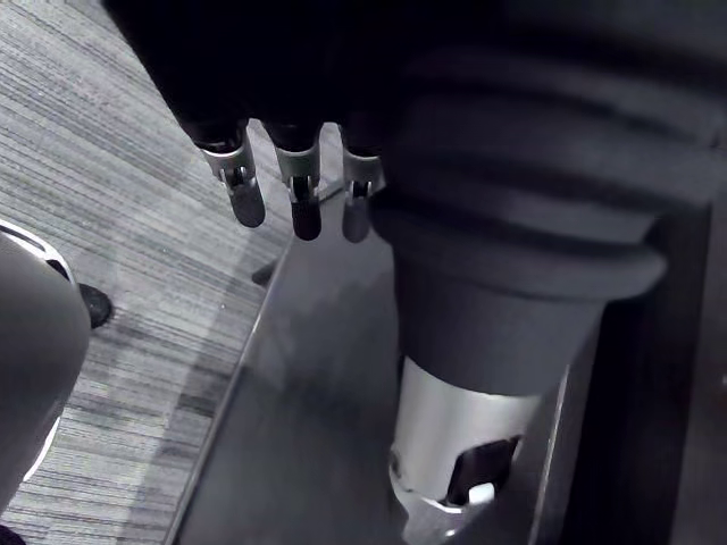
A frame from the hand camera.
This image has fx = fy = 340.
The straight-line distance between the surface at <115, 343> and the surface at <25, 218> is 20.7 cm.
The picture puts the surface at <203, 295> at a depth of 58.8 cm.
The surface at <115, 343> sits 51.6 cm from the camera.
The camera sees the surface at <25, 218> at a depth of 46.4 cm.
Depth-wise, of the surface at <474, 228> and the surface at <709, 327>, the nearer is the surface at <474, 228>.
